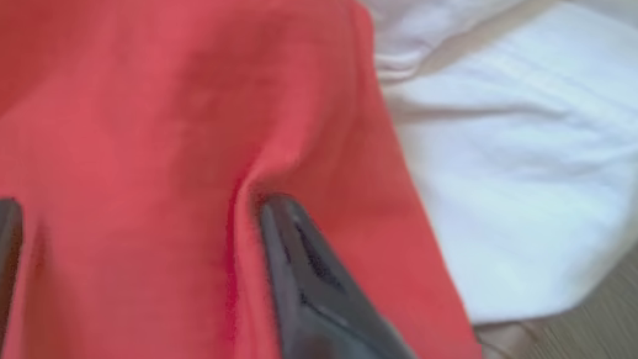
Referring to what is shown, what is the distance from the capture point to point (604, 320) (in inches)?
16.04

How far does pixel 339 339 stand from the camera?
0.081m

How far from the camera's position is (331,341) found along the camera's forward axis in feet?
0.267

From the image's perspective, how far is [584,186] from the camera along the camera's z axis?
0.133 metres

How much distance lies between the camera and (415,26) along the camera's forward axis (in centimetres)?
13.8

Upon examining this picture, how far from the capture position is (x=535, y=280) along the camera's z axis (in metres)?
0.128

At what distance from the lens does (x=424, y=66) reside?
14.2 centimetres
